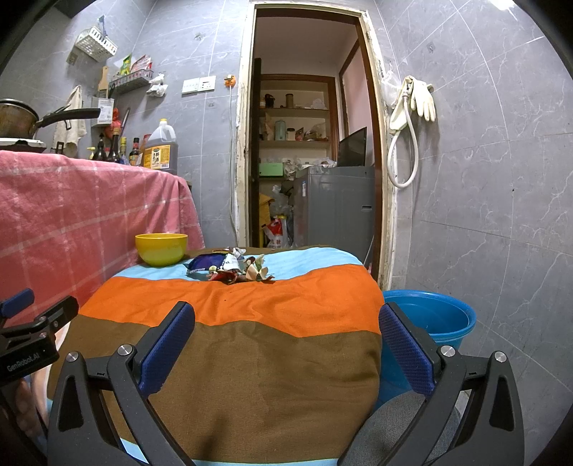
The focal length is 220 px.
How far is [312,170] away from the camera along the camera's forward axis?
128.5 cm

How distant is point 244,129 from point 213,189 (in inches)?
12.15

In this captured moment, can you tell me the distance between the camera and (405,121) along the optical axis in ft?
2.514

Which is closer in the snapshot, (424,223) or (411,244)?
(424,223)

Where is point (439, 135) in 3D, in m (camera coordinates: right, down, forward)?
(0.654, -0.437, 0.677)

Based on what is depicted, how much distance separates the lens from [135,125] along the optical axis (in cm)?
83.9

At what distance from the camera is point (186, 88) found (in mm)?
821

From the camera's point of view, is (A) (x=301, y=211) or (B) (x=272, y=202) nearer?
(A) (x=301, y=211)

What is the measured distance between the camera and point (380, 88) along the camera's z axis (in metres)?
0.867

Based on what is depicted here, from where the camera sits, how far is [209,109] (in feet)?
2.811

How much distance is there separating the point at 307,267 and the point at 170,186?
55.1 cm

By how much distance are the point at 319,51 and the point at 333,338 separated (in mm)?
2479

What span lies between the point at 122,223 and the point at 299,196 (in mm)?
1276

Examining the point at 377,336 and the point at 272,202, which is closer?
the point at 377,336

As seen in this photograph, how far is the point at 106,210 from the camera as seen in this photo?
354 mm

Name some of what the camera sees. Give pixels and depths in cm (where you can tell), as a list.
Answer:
- open doorway (308,151): 214.8 cm
- yellow bowl (161,248): 43.2 cm
- blue bucket (433,319): 45.4 cm
- blue snack wrapper (208,262): 37.3 cm
- grey tiled wall (484,179)

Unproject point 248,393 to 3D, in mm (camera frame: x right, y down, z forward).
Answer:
(-28, 120, 140)

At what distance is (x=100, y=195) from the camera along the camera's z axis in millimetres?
330
